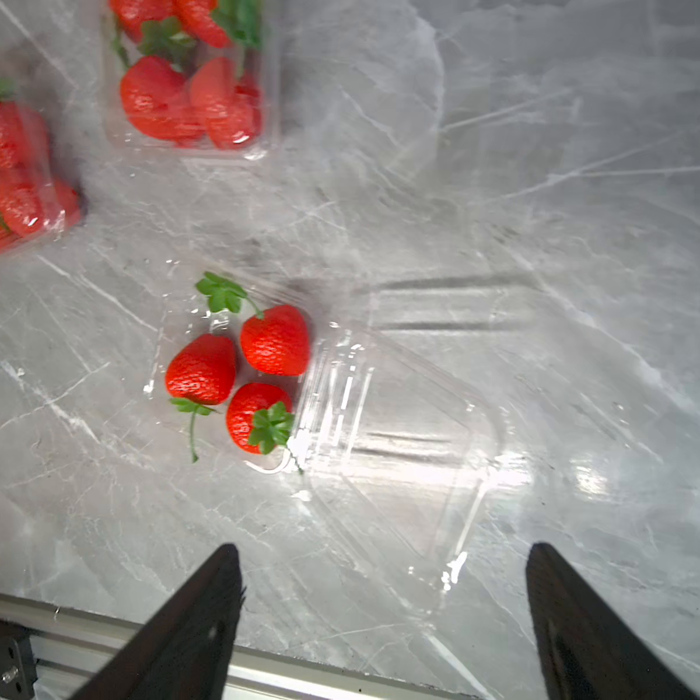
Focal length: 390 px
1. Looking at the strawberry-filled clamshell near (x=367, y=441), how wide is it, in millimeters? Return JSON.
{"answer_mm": 131}
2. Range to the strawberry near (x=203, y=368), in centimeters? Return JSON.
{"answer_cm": 23}
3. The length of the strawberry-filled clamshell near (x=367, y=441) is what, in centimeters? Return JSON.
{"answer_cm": 23}
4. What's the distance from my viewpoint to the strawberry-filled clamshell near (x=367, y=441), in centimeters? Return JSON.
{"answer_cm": 25}
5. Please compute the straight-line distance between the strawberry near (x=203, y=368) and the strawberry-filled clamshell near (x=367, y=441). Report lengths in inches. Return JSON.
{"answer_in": 4}
